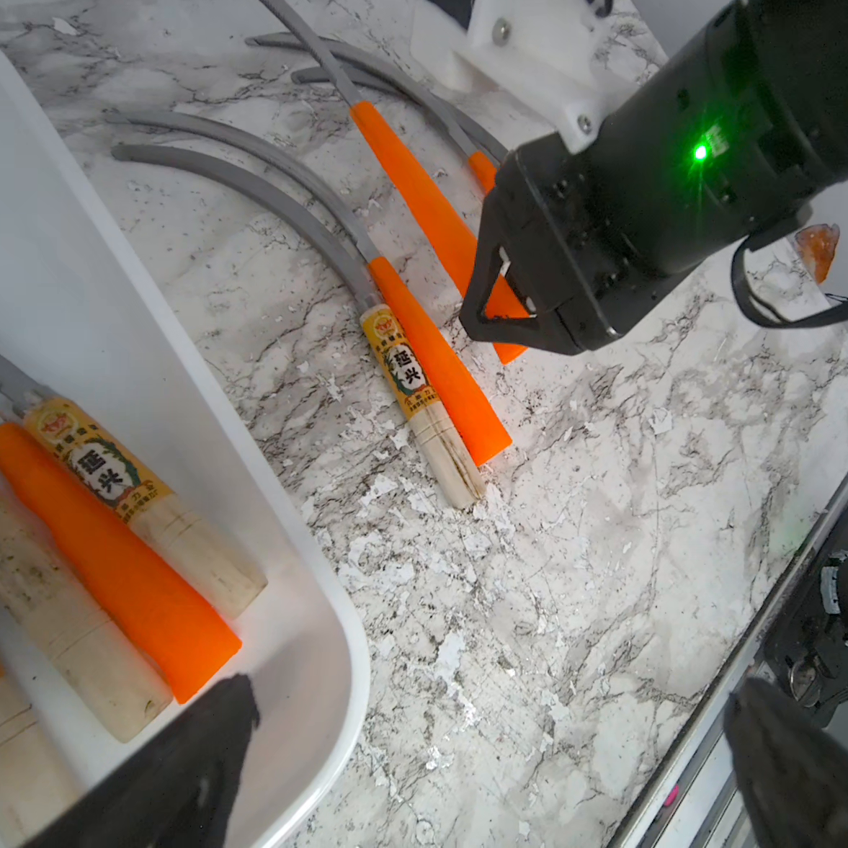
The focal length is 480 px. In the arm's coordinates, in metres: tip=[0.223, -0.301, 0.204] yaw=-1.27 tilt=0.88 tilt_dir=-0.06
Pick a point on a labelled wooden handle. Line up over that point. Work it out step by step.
Labelled wooden handle: pixel (419, 402)
Going straight down, the gripper lands at: (367, 648)
Gap right in the picture ~ 0.031 m
Gap up in the picture ~ 0.123 m
Picture right, in the arm's axes = (cos(yaw), sin(yaw)) = (cos(-1.27), sin(-1.27)) = (0.296, -0.955)
Picture up, in the arm's axes = (-sin(yaw), cos(yaw)) = (0.955, 0.296)
Move = gap right * picture right + gap up * picture up = 0.031 * (0.296, -0.955) + 0.123 * (0.955, 0.296) = (0.127, 0.007) m
Target = tip + move = (0.223, -0.301) + (0.127, 0.007) = (0.350, -0.294) m
Length of the move = sqrt(0.127**2 + 0.007**2) = 0.127 m
Already lined up (within 0.02 m)? 0.127 >= 0.02, so no
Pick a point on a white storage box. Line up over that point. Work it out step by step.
White storage box: pixel (9, 230)
Going straight down, the gripper lands at: (367, 648)
Gap right in the picture ~ -0.185 m
Gap up in the picture ~ 0.186 m
Picture right, in the arm's axes = (cos(yaw), sin(yaw)) = (cos(-1.27), sin(-1.27)) = (0.296, -0.955)
Picture up, in the arm's axes = (-sin(yaw), cos(yaw)) = (0.955, 0.296)
Move = gap right * picture right + gap up * picture up = -0.185 * (0.296, -0.955) + 0.186 * (0.955, 0.296) = (0.123, 0.232) m
Target = tip + move = (0.223, -0.301) + (0.123, 0.232) = (0.346, -0.069) m
Length of the move = sqrt(0.123**2 + 0.232**2) = 0.263 m
Already lined up (within 0.02 m)? 0.263 >= 0.02, so no
